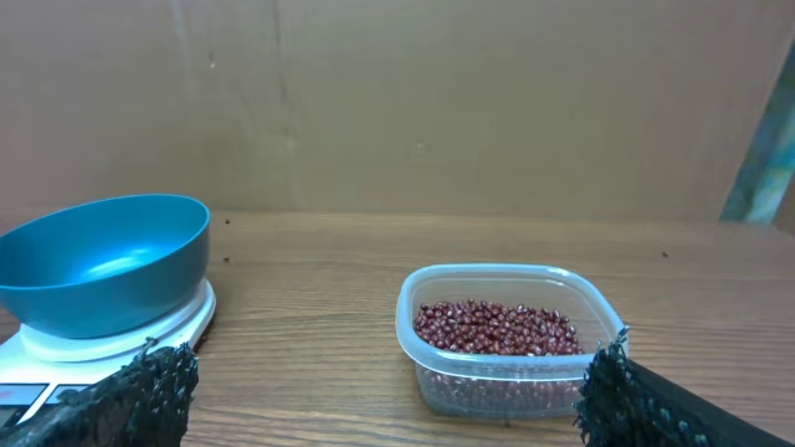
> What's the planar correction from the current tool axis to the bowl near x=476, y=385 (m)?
right: 0.052 m and down: 0.134 m
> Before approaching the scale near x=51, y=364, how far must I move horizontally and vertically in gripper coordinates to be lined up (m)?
left: 0.266 m and down: 0.157 m
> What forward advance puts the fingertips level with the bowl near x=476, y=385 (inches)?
4.8 in
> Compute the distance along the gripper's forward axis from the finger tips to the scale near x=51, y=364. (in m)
0.161 m
